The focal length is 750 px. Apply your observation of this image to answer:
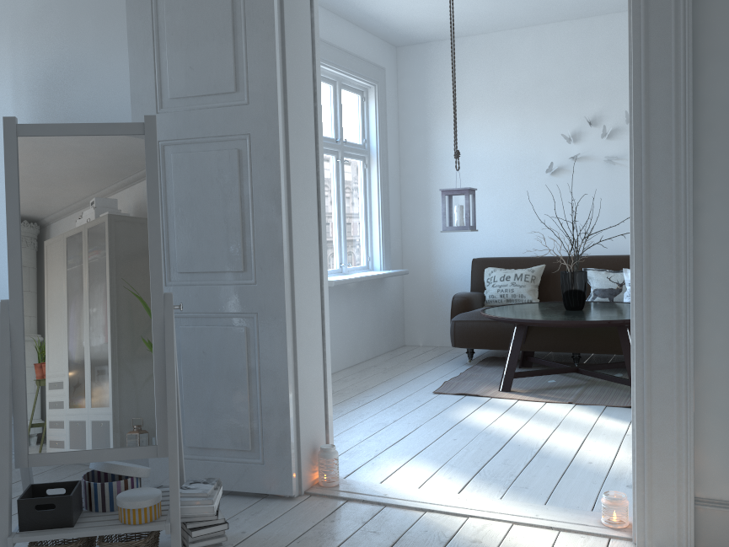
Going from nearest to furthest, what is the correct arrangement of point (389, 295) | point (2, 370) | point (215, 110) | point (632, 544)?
point (2, 370) < point (632, 544) < point (215, 110) < point (389, 295)

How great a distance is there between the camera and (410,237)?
7.09m

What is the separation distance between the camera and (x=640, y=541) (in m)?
2.50

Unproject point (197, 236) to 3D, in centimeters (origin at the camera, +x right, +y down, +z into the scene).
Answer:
(-69, -15, 306)

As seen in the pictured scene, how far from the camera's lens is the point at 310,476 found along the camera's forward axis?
3.15m

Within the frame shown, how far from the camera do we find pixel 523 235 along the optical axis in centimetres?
664

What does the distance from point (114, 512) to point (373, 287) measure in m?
4.24

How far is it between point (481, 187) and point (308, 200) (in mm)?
3874

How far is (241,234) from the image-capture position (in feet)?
9.88

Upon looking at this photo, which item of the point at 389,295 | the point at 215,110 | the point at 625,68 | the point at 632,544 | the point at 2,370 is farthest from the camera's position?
the point at 389,295

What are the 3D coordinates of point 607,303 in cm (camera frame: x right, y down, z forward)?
(180, 23, 560)

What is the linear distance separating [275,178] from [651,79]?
4.57 feet

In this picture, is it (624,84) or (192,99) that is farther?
(624,84)

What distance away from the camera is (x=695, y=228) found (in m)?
2.42

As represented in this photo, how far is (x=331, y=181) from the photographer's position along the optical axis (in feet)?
19.7

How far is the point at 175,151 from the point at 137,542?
61.2 inches

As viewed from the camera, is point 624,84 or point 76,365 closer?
point 76,365

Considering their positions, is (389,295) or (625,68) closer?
(625,68)

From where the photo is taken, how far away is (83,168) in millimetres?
2448

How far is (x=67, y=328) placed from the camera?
7.91ft

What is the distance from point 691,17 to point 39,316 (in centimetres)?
226

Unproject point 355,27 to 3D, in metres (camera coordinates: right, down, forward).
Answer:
(-0.08, -2.04, 6.23)

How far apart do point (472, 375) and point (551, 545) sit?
9.72 ft
